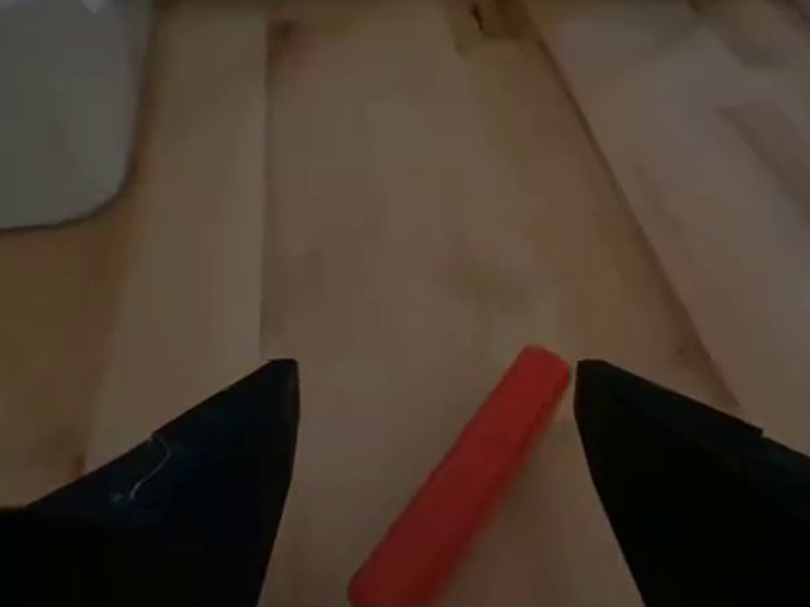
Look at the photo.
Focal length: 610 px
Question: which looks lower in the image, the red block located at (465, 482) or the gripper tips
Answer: the red block located at (465, 482)

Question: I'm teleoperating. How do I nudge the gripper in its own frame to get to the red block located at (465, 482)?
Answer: right by 0.3 in, down by 1.5 in and forward by 0.8 in

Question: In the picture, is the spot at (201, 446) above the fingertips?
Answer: nope

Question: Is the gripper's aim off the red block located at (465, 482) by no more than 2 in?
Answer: yep

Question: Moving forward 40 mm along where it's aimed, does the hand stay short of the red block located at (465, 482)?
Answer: nope

